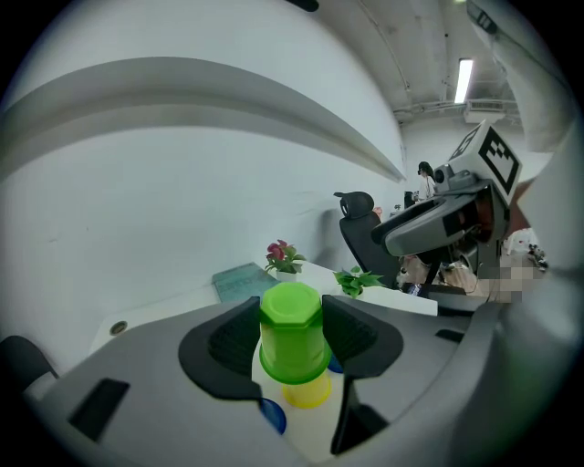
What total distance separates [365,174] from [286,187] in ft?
3.539

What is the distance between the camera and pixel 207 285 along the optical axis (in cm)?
43.6

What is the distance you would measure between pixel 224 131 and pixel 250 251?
47.7 centimetres

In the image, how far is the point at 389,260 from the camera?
2.348 ft

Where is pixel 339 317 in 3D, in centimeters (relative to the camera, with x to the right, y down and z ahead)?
(2.9, 5.3, 7.4)

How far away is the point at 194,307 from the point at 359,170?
4.907 ft

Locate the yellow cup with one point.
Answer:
(308, 392)

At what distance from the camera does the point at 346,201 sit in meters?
0.635

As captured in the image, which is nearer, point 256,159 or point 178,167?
point 178,167

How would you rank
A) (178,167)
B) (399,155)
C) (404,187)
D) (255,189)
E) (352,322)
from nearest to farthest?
(352,322)
(178,167)
(255,189)
(399,155)
(404,187)

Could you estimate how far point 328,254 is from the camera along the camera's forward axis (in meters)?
0.934

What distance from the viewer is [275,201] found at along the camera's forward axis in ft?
1.970

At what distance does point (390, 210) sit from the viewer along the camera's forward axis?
7.069 feet

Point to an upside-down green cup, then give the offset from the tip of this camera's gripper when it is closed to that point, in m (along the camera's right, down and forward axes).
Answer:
(292, 334), offset (-0.007, 0.015, -0.030)

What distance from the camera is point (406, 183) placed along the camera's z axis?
3.081 metres

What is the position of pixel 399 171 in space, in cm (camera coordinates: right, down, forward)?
(206.6, -114.9, 213.3)

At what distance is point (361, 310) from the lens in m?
0.067

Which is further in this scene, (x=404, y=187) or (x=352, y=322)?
(x=404, y=187)

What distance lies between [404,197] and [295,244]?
13.181 ft
